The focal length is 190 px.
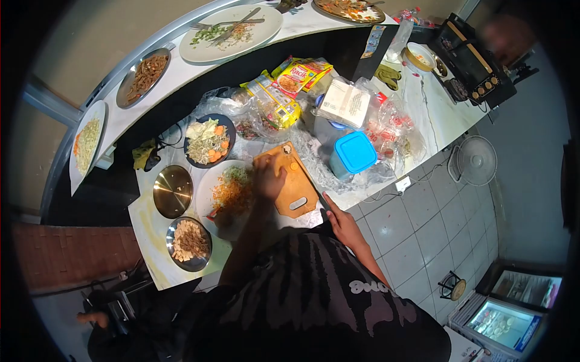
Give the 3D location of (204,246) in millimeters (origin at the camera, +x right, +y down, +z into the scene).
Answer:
(-300, 204, 559)

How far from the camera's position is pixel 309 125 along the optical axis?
61.9cm

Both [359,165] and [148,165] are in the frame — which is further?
[148,165]

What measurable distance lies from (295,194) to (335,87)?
1.103ft

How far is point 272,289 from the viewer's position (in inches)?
9.79

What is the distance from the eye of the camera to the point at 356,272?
0.28 m

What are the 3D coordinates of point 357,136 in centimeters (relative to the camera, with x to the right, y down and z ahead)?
(17.1, -13.2, 45.4)

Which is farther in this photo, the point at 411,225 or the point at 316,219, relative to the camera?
the point at 411,225

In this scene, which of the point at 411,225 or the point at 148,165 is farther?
the point at 411,225

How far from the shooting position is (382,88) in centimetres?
63.9

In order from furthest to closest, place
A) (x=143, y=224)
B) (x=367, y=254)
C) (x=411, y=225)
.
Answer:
(x=411, y=225), (x=143, y=224), (x=367, y=254)

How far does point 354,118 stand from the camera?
1.244ft

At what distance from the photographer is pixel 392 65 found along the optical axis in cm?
65.6

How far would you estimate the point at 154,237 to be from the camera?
0.57 m

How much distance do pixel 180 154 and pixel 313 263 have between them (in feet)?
2.00

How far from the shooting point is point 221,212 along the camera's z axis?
1.838 ft

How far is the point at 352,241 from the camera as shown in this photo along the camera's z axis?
1.472 ft

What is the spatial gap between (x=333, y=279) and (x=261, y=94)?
592 millimetres

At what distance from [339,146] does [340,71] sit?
0.39 meters

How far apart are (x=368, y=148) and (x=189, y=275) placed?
2.379ft

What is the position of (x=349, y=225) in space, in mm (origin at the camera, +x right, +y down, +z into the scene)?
(149, 103, 466)

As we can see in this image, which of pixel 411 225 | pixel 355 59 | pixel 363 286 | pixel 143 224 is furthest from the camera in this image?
pixel 411 225

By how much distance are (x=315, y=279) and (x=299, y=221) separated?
0.984ft
